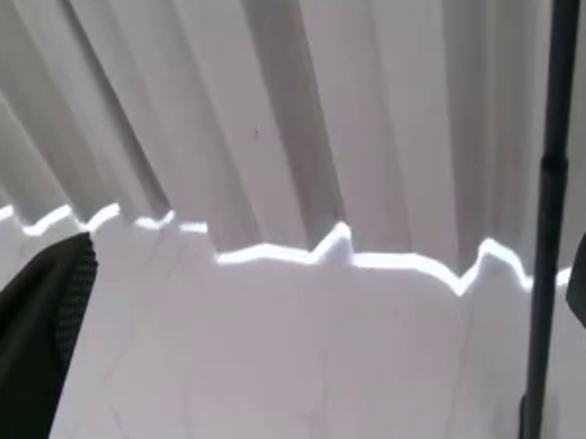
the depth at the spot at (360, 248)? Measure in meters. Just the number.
1.40
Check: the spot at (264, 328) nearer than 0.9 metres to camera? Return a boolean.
false
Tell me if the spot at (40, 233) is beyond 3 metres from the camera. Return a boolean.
false
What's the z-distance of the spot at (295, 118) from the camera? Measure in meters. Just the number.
1.22
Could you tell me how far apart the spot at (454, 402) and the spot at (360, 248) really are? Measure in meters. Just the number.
0.40
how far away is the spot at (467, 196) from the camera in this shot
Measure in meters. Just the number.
1.20
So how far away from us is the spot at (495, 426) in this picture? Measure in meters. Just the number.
1.10
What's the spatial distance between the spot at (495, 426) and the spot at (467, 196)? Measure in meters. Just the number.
0.42
